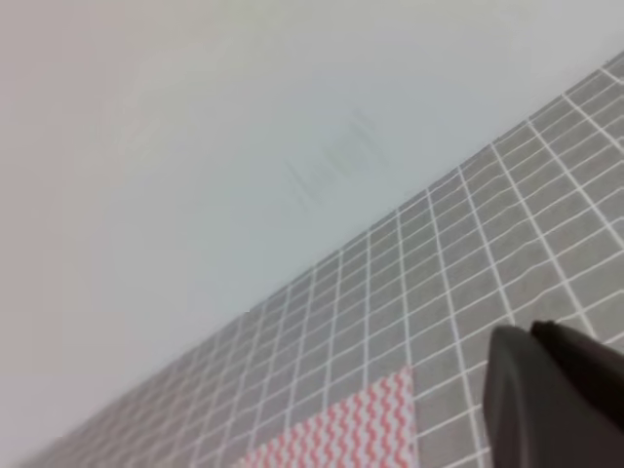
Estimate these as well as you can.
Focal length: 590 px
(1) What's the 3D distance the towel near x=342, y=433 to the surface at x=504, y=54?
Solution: The towel near x=342, y=433 and the surface at x=504, y=54 are 15.4 inches apart.
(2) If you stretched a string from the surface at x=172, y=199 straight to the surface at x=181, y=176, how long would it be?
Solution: The distance from the surface at x=172, y=199 to the surface at x=181, y=176 is 1.2 inches.
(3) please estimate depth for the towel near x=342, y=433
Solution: Measured from the camera, the towel near x=342, y=433 is 17.2 inches away.
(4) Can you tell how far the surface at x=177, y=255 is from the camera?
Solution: The range from the camera to the surface at x=177, y=255 is 27.2 inches.
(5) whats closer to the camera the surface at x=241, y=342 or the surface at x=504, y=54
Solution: In the comparison between the surface at x=241, y=342 and the surface at x=504, y=54, the closer to the camera is the surface at x=504, y=54.
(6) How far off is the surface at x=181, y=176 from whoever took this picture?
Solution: From the lens, the surface at x=181, y=176 is about 25.3 inches away.
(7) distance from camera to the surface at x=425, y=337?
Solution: The surface at x=425, y=337 lies at roughly 17.8 inches from the camera.
